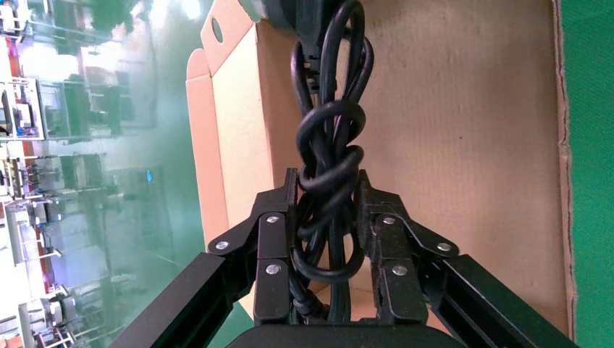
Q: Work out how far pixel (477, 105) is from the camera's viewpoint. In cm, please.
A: 19.2 centimetres
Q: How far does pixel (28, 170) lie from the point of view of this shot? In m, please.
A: 3.184 metres
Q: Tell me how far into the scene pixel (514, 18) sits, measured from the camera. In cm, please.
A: 17.5 centimetres
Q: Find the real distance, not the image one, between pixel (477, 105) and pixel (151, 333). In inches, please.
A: 7.9 inches
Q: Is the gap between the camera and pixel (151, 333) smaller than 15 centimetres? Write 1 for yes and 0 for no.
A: 1
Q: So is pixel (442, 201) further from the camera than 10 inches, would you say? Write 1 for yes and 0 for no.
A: 0
